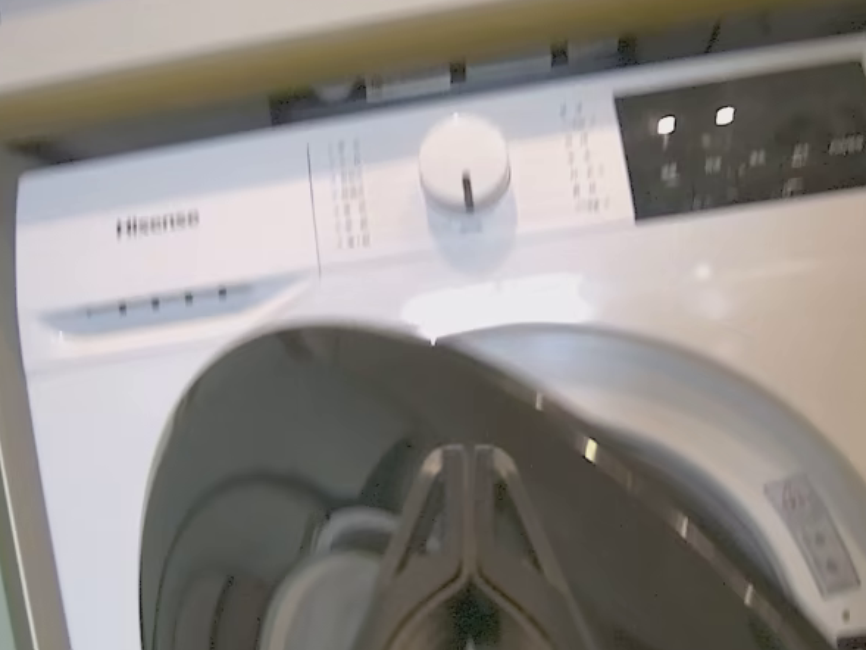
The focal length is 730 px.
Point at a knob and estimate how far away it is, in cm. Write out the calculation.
Position in the image: (463, 162)
Opposite edges: (464, 113), (464, 213)
Size in the image = 213 - 113 = 100 px
Real size ≈ 5.6 cm
Depth = focal length * real size / size in the image = 730 * 5.6 / 100 = 40.9 cm
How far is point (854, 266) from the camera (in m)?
0.41
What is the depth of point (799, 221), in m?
0.41
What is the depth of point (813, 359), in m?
0.41
